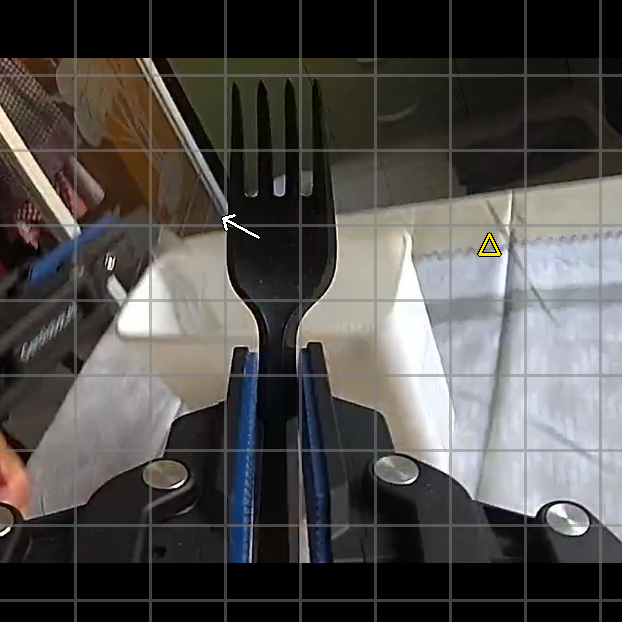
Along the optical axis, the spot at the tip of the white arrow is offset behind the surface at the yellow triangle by 1.5 meters.
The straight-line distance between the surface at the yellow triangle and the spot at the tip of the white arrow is 1.6 meters.
